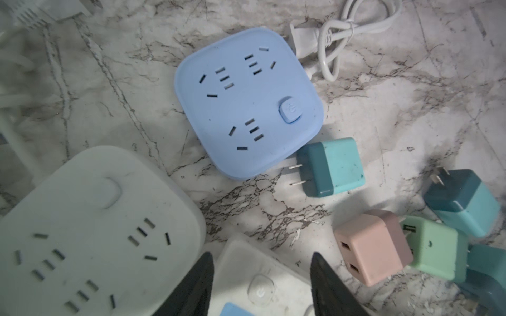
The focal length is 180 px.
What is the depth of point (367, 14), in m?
0.20
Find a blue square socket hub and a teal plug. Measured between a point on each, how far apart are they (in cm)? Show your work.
Blue square socket hub: pixel (246, 100), depth ≈ 13.1 cm
Teal plug: pixel (331, 166), depth ≈ 13.9 cm
Gap across the image ≈ 8.0 cm
Depth gap = 13.9 − 13.1 = 0.8 cm
Total distance = √(gap across the image² + depth gap²) = √(8.0² + 0.8²) = 8.0 cm
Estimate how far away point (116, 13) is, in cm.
15.5
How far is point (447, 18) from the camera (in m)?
0.22
